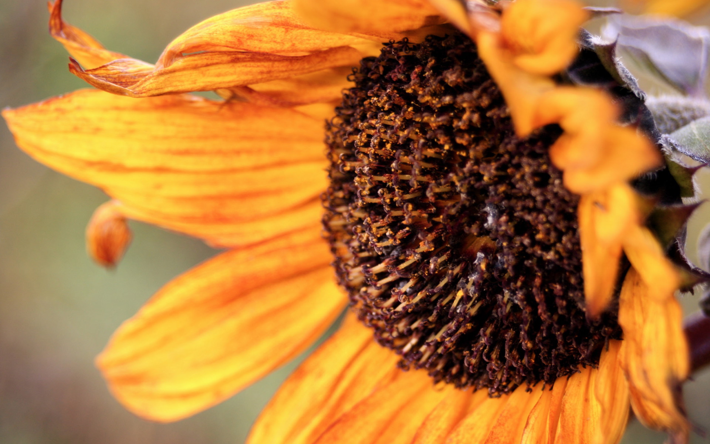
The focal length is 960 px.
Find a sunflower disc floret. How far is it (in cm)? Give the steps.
Pixel: (457, 224)
Edges: (383, 47), (531, 383)
Size in pixels = √((531 - 383)² + (383 - 47)²) = 367 px
Physical size ≈ 5.9 cm
Distance from the camera = focal length × physical size / size in pixels = 960 × 5.9 / 367 = 15.4 cm
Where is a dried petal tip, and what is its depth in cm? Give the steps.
Pixel: (108, 234)
Edges: (106, 266), (110, 200)
Size in pixels = √((110 - 106)² + (266 - 200)²) = 66 px
Physical size ≈ 1.4 cm
Distance from the camera = focal length × physical size / size in pixels = 960 × 1.4 / 66 = 20.4 cm
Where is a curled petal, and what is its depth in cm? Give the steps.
Pixel: (209, 71)
Edges: (69, 70), (361, 57)
Size in pixels = √((361 - 69)² + (70 - 57)²) = 292 px
Physical size ≈ 4.6 cm
Distance from the camera = focal length × physical size / size in pixels = 960 × 4.6 / 292 = 15.1 cm
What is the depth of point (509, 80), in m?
0.122
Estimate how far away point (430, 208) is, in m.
0.154
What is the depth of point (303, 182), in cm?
19.0
